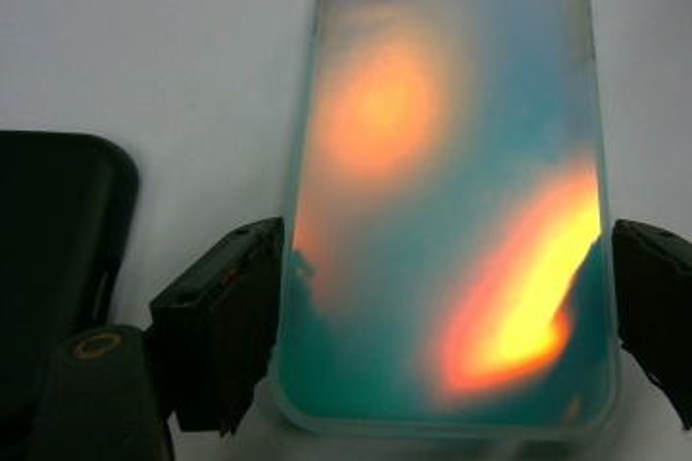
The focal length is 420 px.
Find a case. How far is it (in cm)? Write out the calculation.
Location: (446, 219)
Endpoints: (287, 219), (608, 219)
Apparent size = 608 - 287 = 321 px
Real size ~ 7.1 cm
Distance from the camera = focal length * real size / apparent size = 420 * 7.1 / 321 = 9.3 cm
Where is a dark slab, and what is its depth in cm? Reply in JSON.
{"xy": [52, 279], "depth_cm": 9.2}
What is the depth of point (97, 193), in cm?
9.8
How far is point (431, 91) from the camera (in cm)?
9.9
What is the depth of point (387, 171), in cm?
9.5
